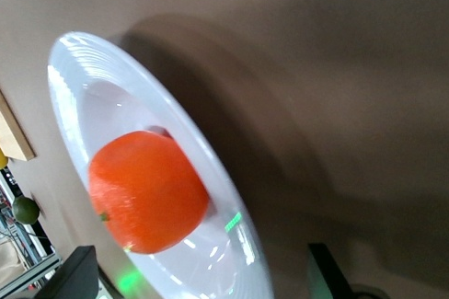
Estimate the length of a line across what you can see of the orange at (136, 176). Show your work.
Actual size: about 6.4 cm
Opposite edges: (113, 141), (179, 241)
Apparent size = sqrt((179 - 113)^2 + (241 - 141)^2) = 120 px
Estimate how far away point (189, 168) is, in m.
0.180
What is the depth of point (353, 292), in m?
0.112
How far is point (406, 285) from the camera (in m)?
0.146
